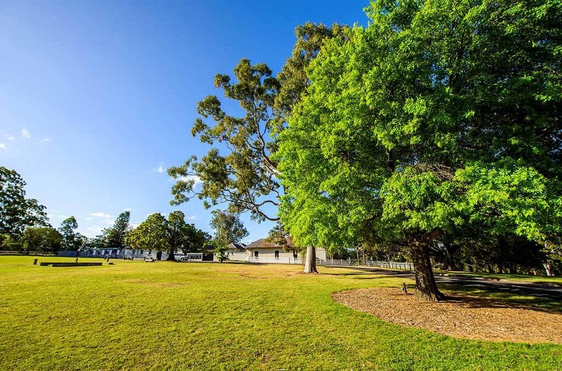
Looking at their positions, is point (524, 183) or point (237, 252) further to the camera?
point (237, 252)

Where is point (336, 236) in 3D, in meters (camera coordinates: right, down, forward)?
(2.22, 2.04, 9.84)

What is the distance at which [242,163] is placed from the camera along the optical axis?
26094 millimetres

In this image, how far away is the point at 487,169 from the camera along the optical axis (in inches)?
278

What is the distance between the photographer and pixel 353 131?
9.50 meters

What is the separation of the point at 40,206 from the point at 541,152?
241 ft

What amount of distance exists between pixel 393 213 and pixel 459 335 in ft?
11.9

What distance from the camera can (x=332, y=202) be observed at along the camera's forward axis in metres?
9.98

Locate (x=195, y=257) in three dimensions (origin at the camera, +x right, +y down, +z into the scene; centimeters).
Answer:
(-1986, 1667, 5750)

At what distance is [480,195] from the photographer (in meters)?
6.27

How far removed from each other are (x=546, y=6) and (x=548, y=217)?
581 centimetres

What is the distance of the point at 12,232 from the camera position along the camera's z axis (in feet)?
160

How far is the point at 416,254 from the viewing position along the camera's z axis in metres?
11.3

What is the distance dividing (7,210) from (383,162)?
67.1m

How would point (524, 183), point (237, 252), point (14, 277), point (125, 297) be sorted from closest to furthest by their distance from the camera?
point (524, 183) < point (125, 297) < point (14, 277) < point (237, 252)

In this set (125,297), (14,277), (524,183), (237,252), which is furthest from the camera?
(237,252)

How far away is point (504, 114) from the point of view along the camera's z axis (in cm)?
842

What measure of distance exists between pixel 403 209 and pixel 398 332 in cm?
393

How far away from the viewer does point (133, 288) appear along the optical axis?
11977 millimetres

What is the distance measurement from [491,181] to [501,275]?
85.5ft

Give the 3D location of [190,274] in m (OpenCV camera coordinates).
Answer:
(-7.19, 7.06, 19.55)

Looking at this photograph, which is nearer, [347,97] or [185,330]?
[185,330]

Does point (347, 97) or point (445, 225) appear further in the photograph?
point (347, 97)
